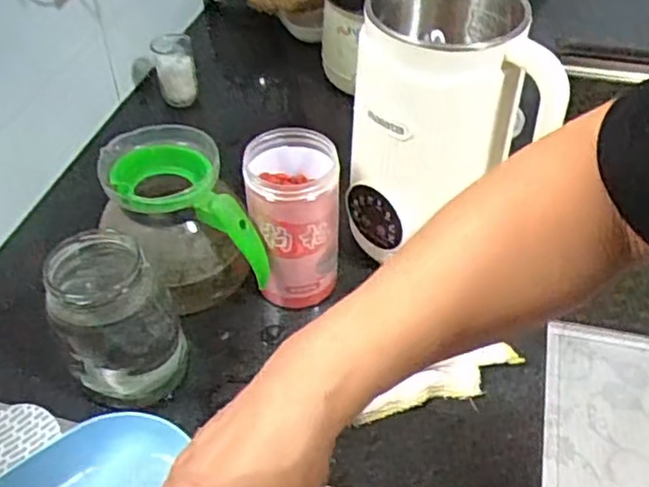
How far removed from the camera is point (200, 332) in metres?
0.633

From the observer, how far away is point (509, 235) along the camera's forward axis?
12.24 inches

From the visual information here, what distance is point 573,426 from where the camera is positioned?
4.559ft

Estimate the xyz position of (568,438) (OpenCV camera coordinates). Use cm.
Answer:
(50.0, 39.9, 137.1)

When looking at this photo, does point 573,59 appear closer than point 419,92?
No

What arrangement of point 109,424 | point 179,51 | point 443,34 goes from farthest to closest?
point 179,51
point 443,34
point 109,424

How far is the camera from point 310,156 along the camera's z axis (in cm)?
63.0

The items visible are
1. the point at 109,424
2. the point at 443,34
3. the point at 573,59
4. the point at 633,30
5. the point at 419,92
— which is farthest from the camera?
the point at 633,30

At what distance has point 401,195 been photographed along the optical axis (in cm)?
58.7

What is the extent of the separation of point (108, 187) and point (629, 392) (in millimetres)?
1267

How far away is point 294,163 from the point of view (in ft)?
2.079

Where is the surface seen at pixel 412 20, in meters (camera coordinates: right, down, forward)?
(0.080, -0.204, 0.614)

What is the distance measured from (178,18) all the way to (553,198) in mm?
820

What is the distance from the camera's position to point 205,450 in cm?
32.2

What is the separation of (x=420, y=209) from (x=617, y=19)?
3.321 feet

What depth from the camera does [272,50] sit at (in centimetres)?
109.6

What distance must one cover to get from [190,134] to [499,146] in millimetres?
276

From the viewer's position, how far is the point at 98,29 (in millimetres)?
776

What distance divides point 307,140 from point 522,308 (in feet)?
1.019

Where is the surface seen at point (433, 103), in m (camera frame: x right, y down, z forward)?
(0.086, -0.111, 0.531)

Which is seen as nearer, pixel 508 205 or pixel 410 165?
pixel 508 205

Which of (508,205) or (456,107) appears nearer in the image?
(508,205)

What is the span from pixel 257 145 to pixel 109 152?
138 mm
